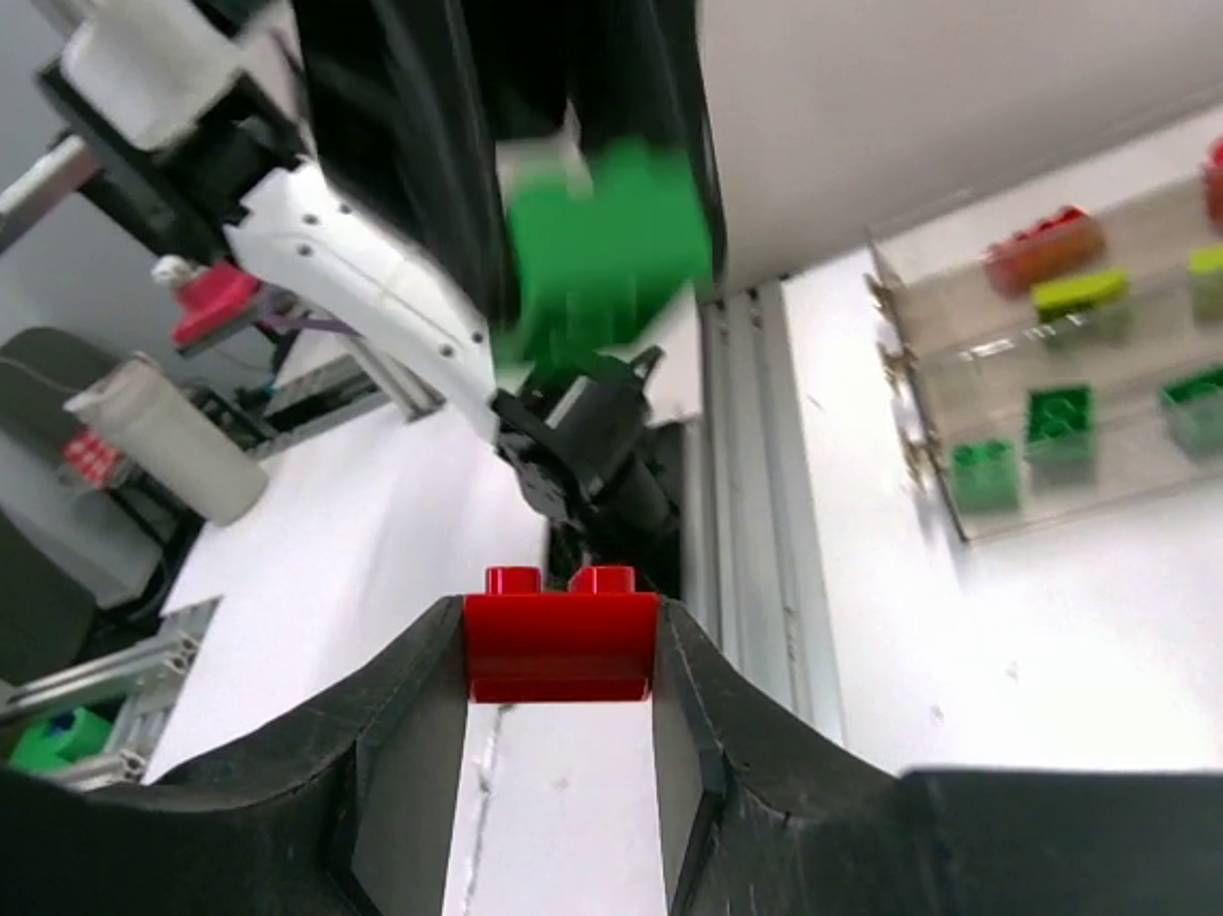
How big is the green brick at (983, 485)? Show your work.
Real size: about 4.0 cm
Opposite edges: (983, 440), (983, 511)
Size in the image = 511 - 440 = 71 px
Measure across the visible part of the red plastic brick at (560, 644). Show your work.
Real size: about 1.9 cm
Opposite edges: (560, 593), (562, 700)
Size in the image = sqrt((562 - 560)^2 + (700 - 593)^2) = 107 px
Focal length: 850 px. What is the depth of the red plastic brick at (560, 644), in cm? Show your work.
Distance from the camera = focal length * real size / size in the image = 850 * 1.9 / 107 = 15.1 cm
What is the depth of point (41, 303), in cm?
258.4
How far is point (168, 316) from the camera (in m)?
2.578
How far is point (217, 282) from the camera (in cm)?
138.0
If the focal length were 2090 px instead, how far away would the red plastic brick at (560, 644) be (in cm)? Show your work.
Distance from the camera = focal length * real size / size in the image = 2090 * 1.9 / 107 = 37.1 cm
